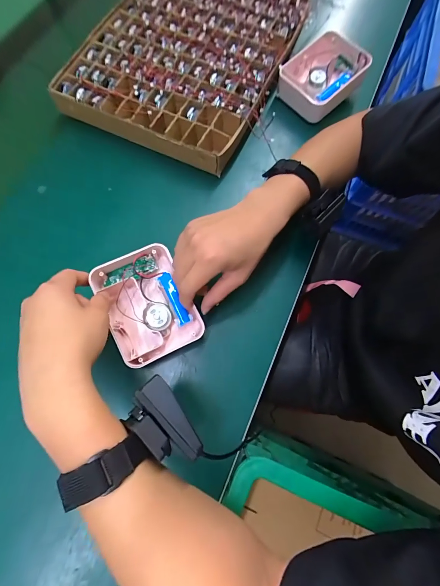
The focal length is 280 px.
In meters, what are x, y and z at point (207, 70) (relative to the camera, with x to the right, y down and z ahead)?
(-0.019, -0.356, 0.450)

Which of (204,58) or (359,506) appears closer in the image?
(359,506)

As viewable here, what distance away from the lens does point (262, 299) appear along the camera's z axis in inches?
15.63

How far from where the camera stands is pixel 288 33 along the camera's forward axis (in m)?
0.503

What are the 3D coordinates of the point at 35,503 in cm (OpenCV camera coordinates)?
(-20.5, 23.4, 31.2)

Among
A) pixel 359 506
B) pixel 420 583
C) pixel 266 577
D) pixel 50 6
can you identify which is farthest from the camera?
pixel 50 6

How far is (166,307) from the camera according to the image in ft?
1.147

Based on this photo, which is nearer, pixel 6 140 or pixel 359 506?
pixel 359 506

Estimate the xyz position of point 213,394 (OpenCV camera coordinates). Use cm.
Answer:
(-0.8, 12.8, 35.4)

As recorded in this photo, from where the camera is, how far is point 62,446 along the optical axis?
20.0 centimetres

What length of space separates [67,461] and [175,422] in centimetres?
7.9

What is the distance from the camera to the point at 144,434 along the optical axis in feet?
0.686

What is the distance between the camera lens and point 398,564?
16.3 cm

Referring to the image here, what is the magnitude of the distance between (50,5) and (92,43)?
1.324 feet

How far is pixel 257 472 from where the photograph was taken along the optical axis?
0.260 metres

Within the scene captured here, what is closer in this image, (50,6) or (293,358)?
(293,358)

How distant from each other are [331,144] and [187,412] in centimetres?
39.2

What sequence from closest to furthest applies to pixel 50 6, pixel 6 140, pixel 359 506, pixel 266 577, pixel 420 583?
pixel 420 583
pixel 266 577
pixel 359 506
pixel 6 140
pixel 50 6

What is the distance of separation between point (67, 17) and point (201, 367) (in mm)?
1002

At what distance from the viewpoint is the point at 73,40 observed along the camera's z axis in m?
0.836

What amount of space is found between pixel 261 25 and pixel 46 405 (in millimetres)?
659

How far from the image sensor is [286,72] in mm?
466

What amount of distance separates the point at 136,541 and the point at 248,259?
0.805 ft
